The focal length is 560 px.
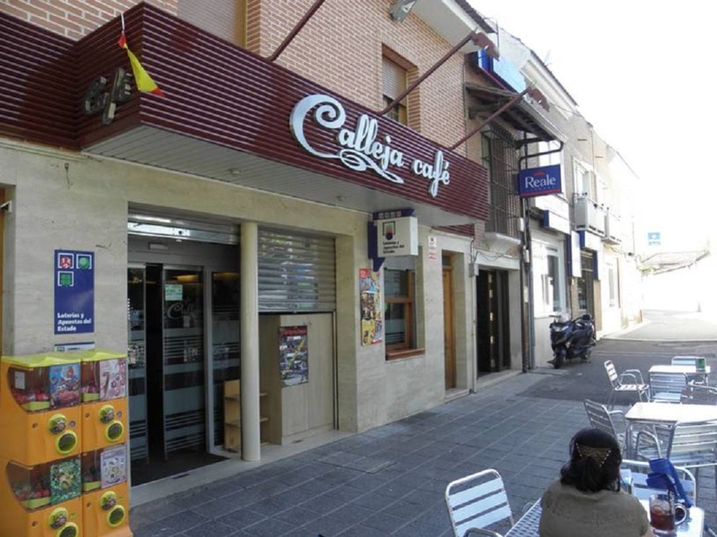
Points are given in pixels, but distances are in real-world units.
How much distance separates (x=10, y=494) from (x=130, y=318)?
93.3 inches

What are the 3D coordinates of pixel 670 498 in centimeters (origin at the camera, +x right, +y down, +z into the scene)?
(156, 115, 279)

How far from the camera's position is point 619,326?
2461cm

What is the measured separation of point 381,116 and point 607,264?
19733 millimetres

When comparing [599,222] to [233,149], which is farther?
[599,222]

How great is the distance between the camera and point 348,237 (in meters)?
7.59

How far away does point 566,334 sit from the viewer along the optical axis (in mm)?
13742

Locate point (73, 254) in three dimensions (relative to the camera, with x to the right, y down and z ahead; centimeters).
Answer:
(-225, -11, 440)

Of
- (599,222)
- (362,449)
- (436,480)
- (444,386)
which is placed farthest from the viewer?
(599,222)

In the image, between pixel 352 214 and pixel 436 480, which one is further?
pixel 352 214

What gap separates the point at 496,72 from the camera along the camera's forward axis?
11.4m

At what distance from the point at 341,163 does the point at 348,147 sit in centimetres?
20

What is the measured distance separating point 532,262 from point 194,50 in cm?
1133

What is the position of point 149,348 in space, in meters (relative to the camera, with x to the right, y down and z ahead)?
(-2.33, 0.89, 6.21)

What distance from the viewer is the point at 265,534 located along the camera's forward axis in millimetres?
4332

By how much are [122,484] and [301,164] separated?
302 cm

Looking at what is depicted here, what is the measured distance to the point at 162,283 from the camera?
6.23 meters

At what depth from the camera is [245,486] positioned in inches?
213

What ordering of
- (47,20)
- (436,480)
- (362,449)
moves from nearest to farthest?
1. (47,20)
2. (436,480)
3. (362,449)

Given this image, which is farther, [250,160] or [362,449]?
[362,449]

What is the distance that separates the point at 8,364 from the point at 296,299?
370 cm

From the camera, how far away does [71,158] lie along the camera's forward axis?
4434 millimetres

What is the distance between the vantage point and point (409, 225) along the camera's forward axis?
24.4 ft
